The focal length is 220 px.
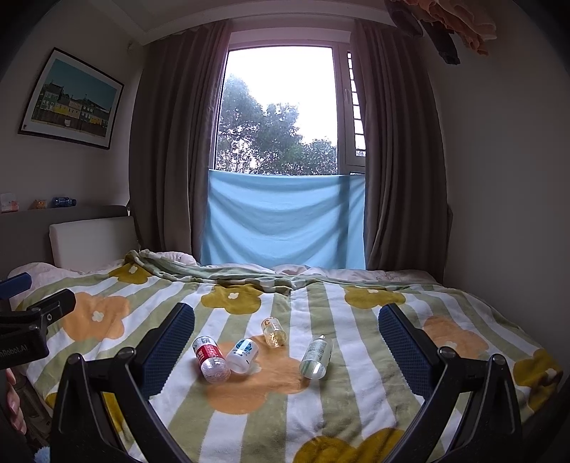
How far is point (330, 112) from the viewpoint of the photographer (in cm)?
123.0

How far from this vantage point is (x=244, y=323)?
0.665 m

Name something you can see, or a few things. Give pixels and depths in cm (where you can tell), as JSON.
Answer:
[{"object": "greenish label", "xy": [316, 357], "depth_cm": 43.3}, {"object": "white headboard cushion", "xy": [93, 242]}, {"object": "flowered blanket", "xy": [321, 410], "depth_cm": 32.4}, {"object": "blue logo", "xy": [243, 354], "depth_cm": 44.0}, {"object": "blue cloth", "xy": [285, 221], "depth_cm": 139.9}, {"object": "red-labelled clear cup", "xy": [211, 359]}]

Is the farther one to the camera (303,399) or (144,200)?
(144,200)

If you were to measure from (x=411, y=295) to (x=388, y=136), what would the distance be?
2.721 feet

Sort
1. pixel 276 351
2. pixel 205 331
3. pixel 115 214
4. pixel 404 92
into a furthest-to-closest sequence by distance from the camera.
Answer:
1. pixel 115 214
2. pixel 404 92
3. pixel 205 331
4. pixel 276 351

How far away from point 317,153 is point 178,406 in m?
1.417

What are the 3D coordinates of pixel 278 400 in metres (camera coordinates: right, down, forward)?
(-0.014, 0.322, 0.357)

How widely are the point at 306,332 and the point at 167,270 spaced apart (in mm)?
725

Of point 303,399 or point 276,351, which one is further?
point 276,351

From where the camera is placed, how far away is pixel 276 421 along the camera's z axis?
30.0 cm

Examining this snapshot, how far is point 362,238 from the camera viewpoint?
1.350 metres

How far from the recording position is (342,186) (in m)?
1.342

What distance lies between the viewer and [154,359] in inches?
2.60

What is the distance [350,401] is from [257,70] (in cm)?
175.7

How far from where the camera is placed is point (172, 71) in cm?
94.8

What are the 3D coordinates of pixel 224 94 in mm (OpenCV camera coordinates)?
(-421, -1019, 1220)

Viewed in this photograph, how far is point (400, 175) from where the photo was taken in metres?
1.069
